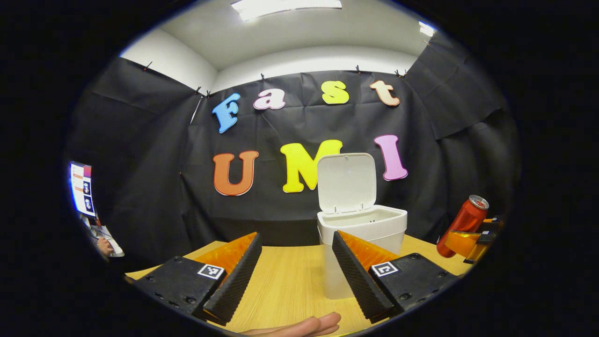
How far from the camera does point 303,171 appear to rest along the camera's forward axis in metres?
0.744

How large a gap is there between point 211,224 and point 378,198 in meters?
0.934

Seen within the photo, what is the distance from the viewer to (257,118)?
0.837m

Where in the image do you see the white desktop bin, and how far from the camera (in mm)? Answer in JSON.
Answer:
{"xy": [362, 229], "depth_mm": 242}

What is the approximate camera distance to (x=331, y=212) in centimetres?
41.7

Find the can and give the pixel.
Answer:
(463, 224)

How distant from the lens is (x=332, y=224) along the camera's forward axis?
15.84 inches

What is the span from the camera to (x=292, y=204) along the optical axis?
709mm

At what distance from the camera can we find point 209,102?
0.899 metres

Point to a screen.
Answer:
[82,187]

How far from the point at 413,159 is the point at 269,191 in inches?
32.81

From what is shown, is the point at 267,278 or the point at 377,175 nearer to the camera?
the point at 267,278

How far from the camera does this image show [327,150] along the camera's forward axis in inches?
30.23

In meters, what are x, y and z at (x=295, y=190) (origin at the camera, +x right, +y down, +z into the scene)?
(-0.017, 0.100, 0.725)

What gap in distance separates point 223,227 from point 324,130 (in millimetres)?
824

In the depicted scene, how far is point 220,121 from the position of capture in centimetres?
84.2

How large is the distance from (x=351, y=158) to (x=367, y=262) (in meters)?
0.378

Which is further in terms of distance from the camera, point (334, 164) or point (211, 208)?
point (211, 208)

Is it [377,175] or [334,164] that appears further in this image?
[377,175]

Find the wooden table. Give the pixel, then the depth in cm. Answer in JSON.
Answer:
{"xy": [285, 281], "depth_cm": 36.6}

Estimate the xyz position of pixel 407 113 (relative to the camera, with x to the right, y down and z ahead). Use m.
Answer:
(0.730, -0.449, 0.742)
